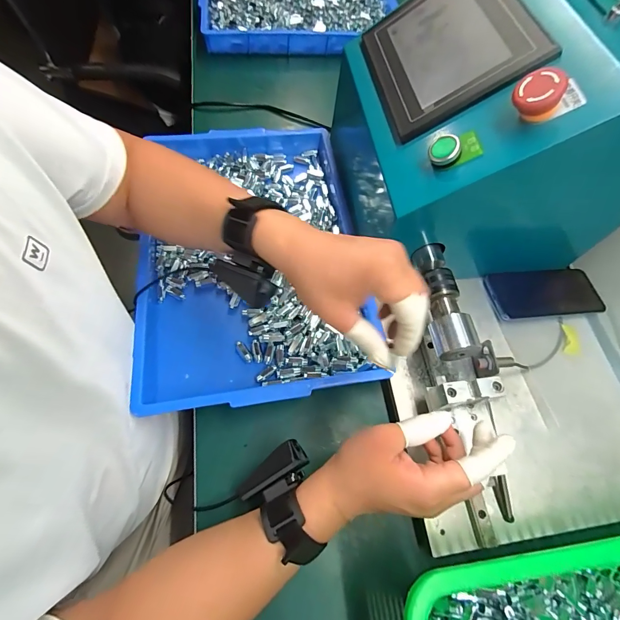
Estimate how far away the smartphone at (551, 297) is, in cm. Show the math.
Edges: (490, 299), (596, 291)
Actual size across the line of sight ≈ 14.3 cm
Size in the image = √((596 - 490)² + (299 - 291)²) = 106 px
Focal length ≈ 350 px
Distance from the camera = focal length · actual size / size in the image = 350 · 14.3 / 106 = 47.2 cm
